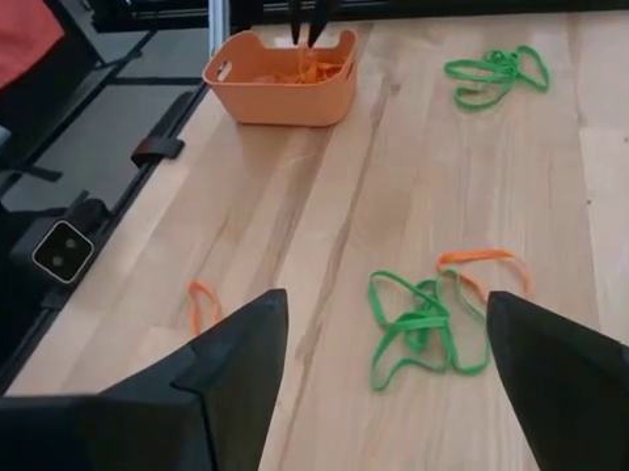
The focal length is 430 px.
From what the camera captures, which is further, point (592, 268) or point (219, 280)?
point (219, 280)

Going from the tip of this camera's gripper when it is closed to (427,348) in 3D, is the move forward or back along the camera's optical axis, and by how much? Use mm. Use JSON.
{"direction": "forward", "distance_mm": 175}

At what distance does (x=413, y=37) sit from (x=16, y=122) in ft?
6.651

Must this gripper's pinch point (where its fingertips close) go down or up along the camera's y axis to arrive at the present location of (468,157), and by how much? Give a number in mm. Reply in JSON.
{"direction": "up", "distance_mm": 90}

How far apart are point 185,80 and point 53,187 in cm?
78.3

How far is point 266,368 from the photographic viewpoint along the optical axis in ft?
0.283

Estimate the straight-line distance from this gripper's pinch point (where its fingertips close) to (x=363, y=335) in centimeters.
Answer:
20.0

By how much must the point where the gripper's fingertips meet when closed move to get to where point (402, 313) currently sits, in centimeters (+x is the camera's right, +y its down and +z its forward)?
(4.5, 3.7, 19.5)

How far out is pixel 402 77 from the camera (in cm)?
47.2

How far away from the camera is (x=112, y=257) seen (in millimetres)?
405

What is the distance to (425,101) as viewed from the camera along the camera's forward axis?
440mm

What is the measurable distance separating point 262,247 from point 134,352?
12.7 centimetres

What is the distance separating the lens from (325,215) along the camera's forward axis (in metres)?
0.376

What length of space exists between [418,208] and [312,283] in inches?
4.34

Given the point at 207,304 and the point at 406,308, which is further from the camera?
the point at 207,304

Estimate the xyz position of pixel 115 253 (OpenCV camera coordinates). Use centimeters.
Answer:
(-18.1, 1.6, 40.6)

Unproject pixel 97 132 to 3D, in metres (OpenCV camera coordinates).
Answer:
(-0.986, -0.471, 2.024)

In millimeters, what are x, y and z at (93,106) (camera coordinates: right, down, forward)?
(-1081, -636, 2179)

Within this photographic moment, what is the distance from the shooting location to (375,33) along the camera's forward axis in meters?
0.543

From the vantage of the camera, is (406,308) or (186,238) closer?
(406,308)

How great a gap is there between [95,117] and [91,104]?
0.141 meters

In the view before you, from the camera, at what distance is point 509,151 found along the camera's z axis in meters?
0.372

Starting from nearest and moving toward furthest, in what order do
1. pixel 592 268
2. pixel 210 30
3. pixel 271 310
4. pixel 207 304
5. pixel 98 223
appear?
pixel 271 310 < pixel 592 268 < pixel 207 304 < pixel 98 223 < pixel 210 30

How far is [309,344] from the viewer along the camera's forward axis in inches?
12.05

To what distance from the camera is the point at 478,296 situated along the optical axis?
0.973ft

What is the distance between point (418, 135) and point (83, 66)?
2402 millimetres

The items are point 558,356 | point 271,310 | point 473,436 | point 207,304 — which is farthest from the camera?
point 207,304
